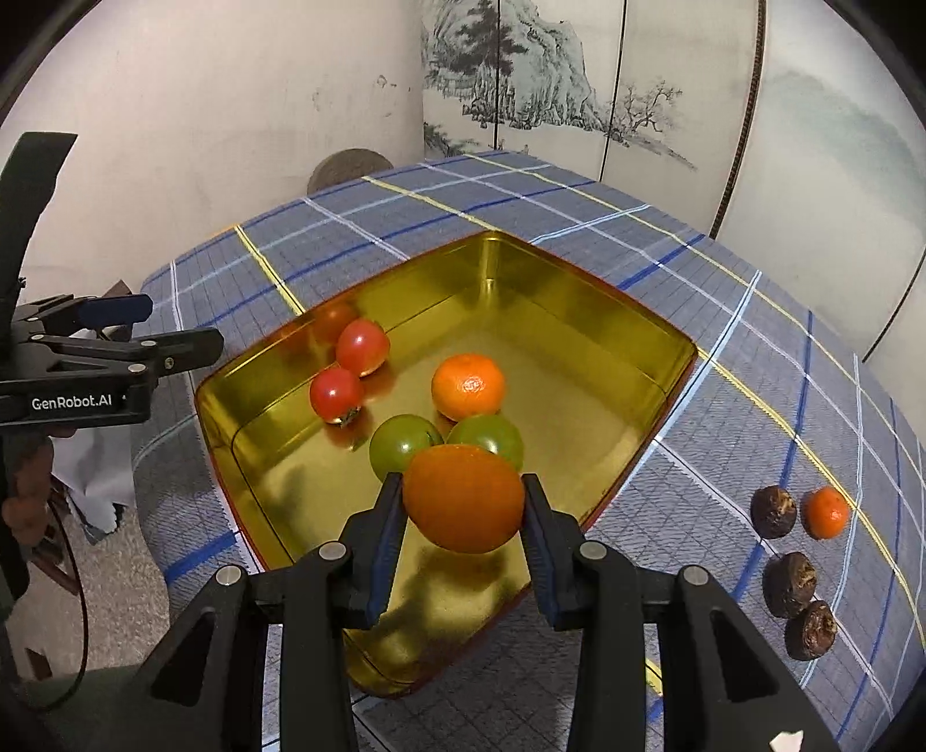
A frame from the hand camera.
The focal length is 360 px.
To place the gold tray at (596, 372) at the orange at (461, 494), would a person move it down or up in the picture?
down
In the robot's view, is the orange at (461, 494) narrower than 2 cm? Yes or no?
no
Toward the orange at (461, 494): does the gold tray at (596, 372) go closer to the camera or farther from the camera?
closer
